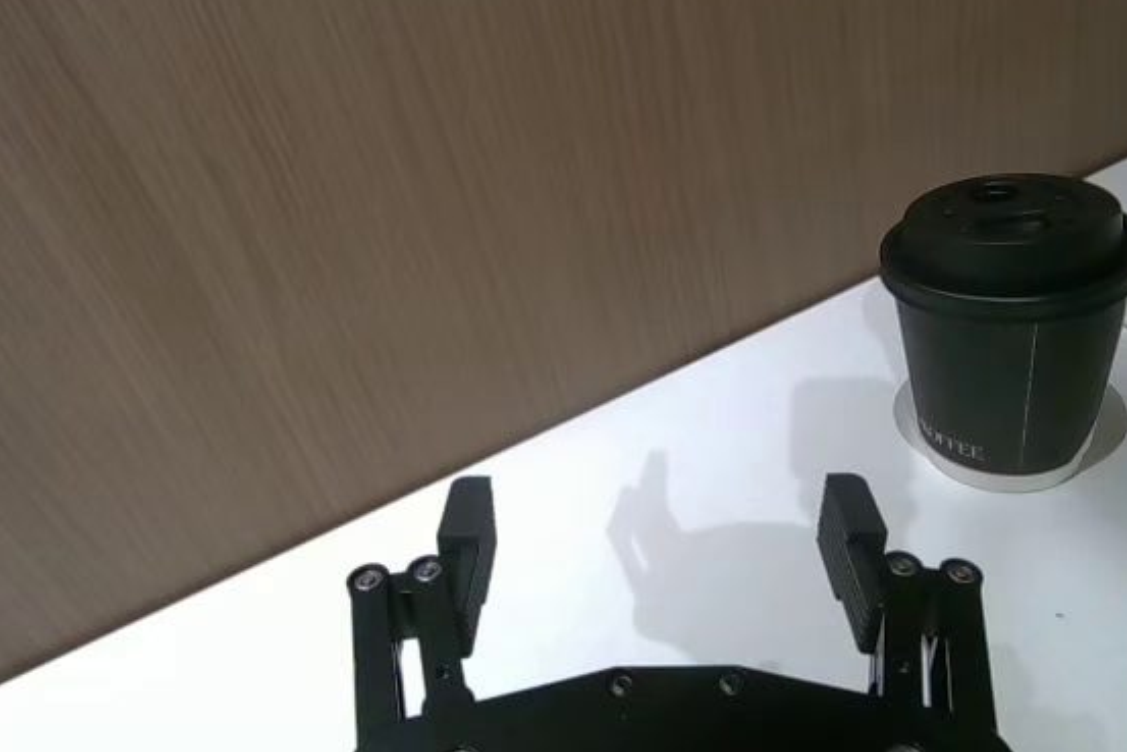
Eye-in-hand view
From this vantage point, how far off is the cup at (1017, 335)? 26.4 centimetres
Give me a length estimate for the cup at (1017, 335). 11.4 centimetres
